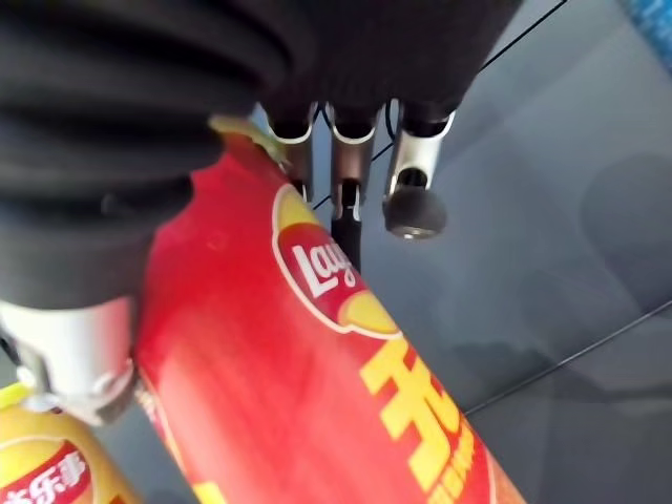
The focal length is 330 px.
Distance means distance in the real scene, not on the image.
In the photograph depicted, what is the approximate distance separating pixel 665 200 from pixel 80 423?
40.1 centimetres

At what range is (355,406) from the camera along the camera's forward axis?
0.077 metres

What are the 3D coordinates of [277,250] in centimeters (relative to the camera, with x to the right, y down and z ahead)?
(-1.1, -0.5, 8.5)

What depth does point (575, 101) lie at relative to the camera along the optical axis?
0.797ft

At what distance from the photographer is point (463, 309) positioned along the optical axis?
29.0 cm

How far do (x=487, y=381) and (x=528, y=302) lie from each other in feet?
0.255

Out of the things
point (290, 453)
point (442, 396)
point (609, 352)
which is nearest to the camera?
point (290, 453)

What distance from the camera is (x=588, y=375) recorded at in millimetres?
244

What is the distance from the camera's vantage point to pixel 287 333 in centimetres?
7.8

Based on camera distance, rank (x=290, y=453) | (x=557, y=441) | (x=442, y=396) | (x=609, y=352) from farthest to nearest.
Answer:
(x=609, y=352), (x=557, y=441), (x=442, y=396), (x=290, y=453)

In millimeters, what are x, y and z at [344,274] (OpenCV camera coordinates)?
(7, 2, 94)

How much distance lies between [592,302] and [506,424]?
116mm

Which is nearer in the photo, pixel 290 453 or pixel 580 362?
pixel 290 453

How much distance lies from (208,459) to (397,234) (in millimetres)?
92

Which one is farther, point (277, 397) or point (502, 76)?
point (502, 76)

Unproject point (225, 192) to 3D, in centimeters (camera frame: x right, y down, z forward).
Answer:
(-2.5, -2.0, 8.7)

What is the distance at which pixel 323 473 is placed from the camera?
0.071m

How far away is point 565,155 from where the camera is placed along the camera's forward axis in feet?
0.820

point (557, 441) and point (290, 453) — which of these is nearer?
point (290, 453)

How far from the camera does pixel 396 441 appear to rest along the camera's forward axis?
7.7 cm

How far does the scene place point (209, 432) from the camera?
7.3 cm

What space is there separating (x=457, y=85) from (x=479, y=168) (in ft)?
0.729

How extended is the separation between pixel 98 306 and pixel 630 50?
1.139ft
